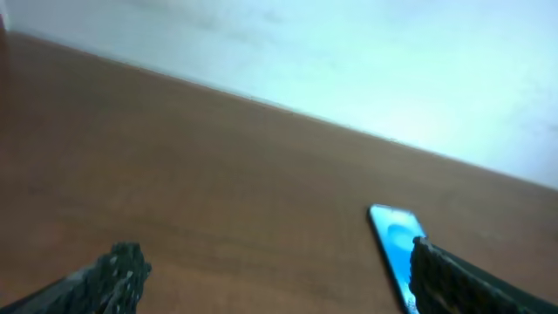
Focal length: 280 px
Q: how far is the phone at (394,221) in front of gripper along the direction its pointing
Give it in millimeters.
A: 242 mm along the approach axis.
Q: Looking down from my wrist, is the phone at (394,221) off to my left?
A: No
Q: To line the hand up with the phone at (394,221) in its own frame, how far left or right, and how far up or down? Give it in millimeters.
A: Move the gripper 159 mm right and 179 mm down.
